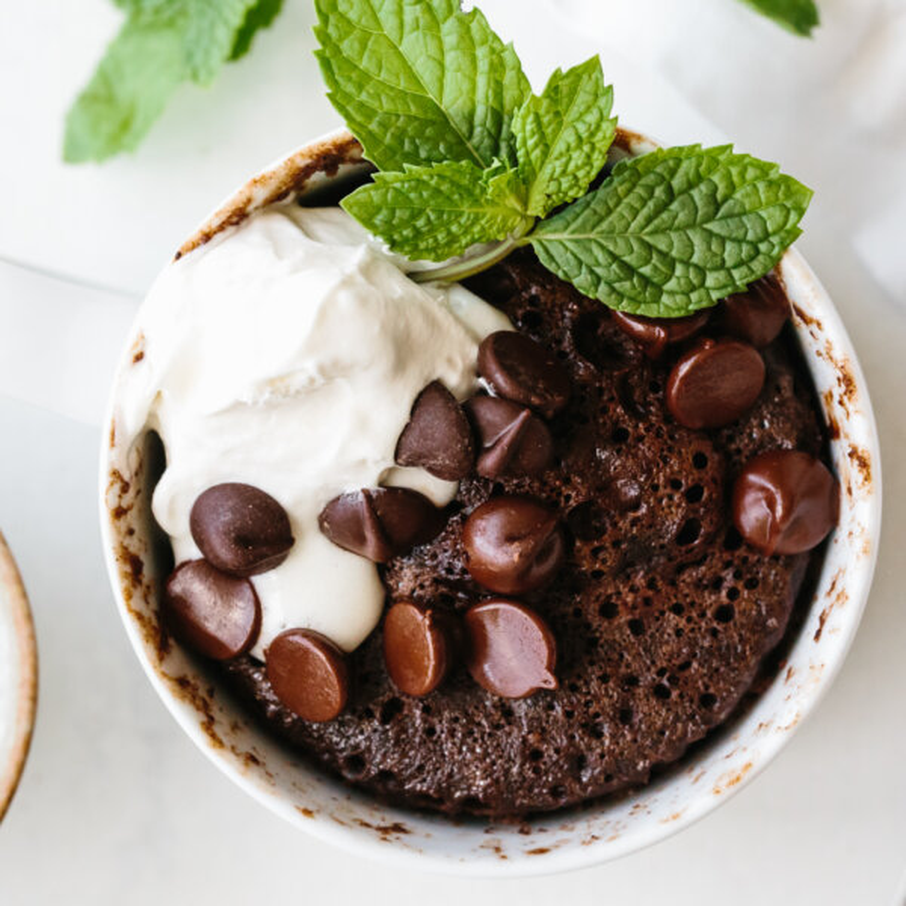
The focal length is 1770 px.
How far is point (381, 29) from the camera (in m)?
0.190
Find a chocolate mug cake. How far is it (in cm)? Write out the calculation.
Pixel: (529, 547)
Endpoints: (209, 656), (819, 444)
Apparent size = √((819 - 209)² + (656 - 444)²) = 646 px
Actual size ≈ 7.3 cm
Depth = focal length · actual size / apparent size = 1770 · 7.3 / 646 = 20.0 cm
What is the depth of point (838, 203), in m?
0.225
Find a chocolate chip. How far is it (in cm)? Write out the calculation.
Pixel: (381, 521)
Endpoints: (317, 523), (443, 520)
Apparent size = √((443 - 317)² + (523 - 520)²) = 126 px
Actual size ≈ 1.4 cm
Depth = focal length · actual size / apparent size = 1770 · 1.4 / 126 = 19.7 cm
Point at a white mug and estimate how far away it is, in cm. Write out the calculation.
Pixel: (542, 831)
Endpoints: (132, 637), (862, 607)
Apparent size = √((862 - 132)² + (637 - 607)²) = 731 px
Actual size ≈ 8.4 cm
Depth = focal length · actual size / apparent size = 1770 · 8.4 / 731 = 20.3 cm
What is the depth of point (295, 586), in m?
0.201
